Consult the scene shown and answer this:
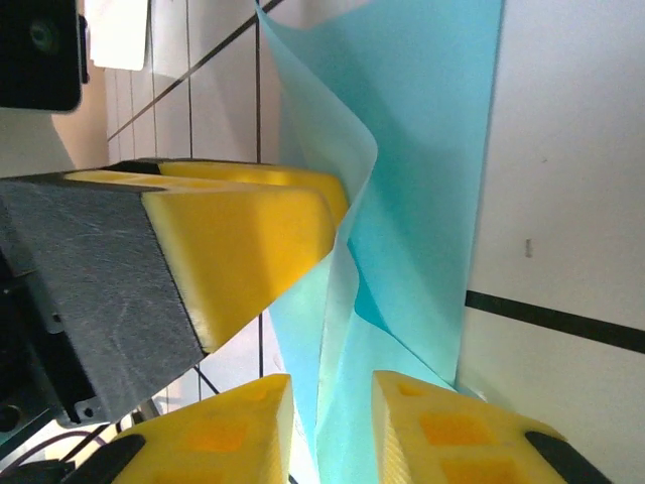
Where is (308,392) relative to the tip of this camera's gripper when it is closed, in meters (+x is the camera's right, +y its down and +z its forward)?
(-0.007, 0.023, 0.063)

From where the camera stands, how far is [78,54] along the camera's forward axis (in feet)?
0.418

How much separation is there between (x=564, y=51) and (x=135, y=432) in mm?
101

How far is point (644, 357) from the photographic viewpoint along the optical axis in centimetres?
6.6

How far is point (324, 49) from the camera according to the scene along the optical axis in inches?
5.23

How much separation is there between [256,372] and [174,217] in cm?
13.9

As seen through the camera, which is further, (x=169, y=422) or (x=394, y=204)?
(x=394, y=204)

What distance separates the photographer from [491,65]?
8.4 cm

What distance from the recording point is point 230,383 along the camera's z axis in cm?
22.8

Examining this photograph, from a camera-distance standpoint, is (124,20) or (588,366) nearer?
(588,366)

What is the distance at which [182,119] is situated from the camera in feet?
0.884

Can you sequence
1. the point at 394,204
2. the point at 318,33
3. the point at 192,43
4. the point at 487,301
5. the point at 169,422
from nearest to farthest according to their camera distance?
the point at 169,422
the point at 487,301
the point at 394,204
the point at 318,33
the point at 192,43

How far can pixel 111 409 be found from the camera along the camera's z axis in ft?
0.292

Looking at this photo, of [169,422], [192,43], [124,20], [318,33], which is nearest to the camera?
[169,422]

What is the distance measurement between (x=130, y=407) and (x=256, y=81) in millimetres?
140

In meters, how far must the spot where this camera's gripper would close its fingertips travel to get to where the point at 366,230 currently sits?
0.049

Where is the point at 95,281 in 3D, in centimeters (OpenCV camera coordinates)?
(-4.6, 0.7, 8.0)

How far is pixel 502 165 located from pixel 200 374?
0.252 metres

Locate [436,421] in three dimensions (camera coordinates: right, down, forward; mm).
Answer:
(20, 31, 70)

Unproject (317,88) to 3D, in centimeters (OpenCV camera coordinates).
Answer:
(-0.1, -5.4, 13.7)

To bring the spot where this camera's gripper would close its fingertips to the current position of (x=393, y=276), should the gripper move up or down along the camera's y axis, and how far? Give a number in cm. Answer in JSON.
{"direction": "up", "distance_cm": 2.6}

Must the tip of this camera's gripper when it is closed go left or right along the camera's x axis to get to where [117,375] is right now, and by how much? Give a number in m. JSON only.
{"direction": "left", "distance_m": 0.047}

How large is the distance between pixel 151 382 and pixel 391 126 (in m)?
0.087

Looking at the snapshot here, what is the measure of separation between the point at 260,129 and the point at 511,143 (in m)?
0.119

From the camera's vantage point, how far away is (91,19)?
0.308m

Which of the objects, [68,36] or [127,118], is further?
[127,118]

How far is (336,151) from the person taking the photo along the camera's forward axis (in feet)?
0.427
